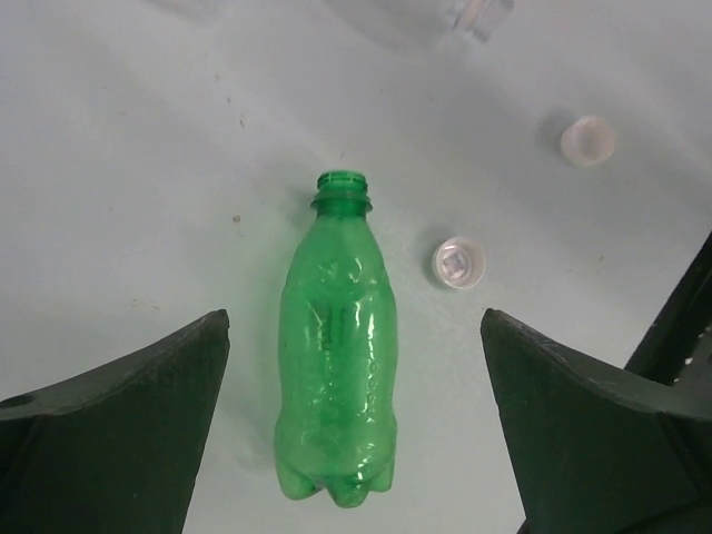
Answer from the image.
Suppose this picture is shown in a mirrored, selfie-style preview. Does the cap at x=458, y=258 appear on the right or left side of the green bottle at x=335, y=434? left
If the wrist camera were aimed at the cap at x=458, y=258, which way should it pan to aim at the green bottle at x=335, y=434, left or right? left
With pixel rows counted downward from the top edge, which has the smaller row number, the cap at x=458, y=258 or the green bottle at x=335, y=434? the cap
Zoomed in at the bottom of this image and scrolling up, which of the green bottle at x=335, y=434 or the cap at x=458, y=258 comes into view first? the green bottle
